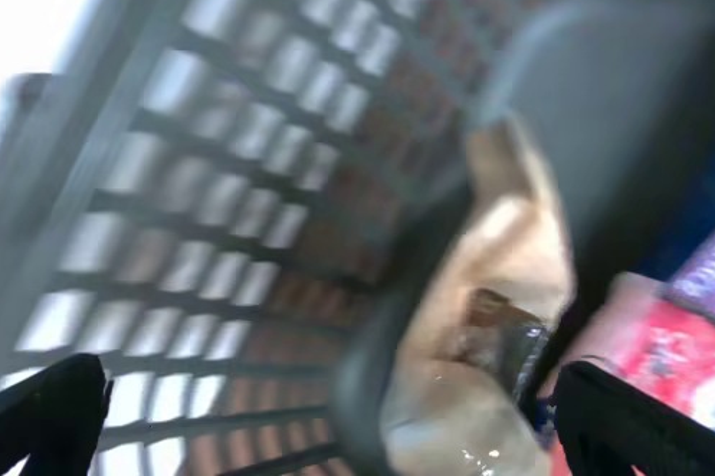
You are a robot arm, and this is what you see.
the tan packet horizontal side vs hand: right
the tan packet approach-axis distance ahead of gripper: 3 in
